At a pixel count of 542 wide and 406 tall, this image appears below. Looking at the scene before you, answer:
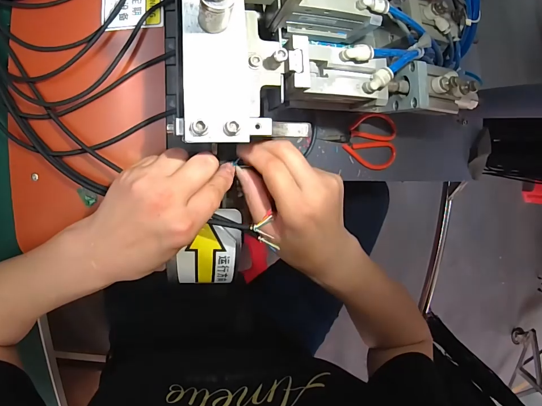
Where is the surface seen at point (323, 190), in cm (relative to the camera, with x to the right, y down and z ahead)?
(4.0, -1.0, 26.2)

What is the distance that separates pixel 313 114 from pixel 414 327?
276 mm

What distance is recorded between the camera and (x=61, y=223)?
27.0 cm

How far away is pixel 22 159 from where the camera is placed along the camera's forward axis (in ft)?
0.83

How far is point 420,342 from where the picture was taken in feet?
1.12

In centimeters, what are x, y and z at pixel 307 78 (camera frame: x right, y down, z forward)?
(3.0, -8.9, 24.3)

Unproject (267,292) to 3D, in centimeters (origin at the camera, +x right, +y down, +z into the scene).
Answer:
(-0.2, 12.6, 48.7)

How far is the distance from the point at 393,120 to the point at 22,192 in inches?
17.78

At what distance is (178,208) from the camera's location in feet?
0.72

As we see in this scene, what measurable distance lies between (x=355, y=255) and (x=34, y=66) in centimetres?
32.9

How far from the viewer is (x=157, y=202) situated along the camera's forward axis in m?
0.21

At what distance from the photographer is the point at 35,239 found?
10.50 inches

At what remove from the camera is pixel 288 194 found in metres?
0.25

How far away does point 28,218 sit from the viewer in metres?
0.26

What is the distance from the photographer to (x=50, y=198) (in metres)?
0.27
